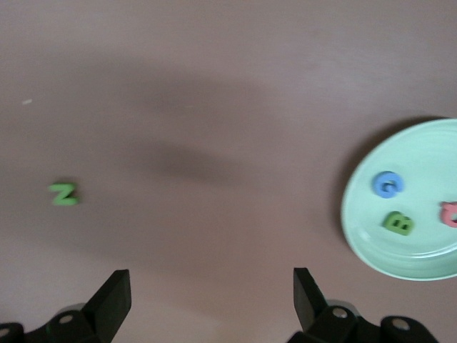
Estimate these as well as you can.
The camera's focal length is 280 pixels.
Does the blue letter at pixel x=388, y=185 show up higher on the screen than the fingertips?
yes

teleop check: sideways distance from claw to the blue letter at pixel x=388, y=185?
right 19.8 centimetres

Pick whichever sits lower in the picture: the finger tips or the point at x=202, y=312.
the point at x=202, y=312

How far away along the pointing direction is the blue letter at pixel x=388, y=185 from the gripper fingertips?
~16.0 centimetres

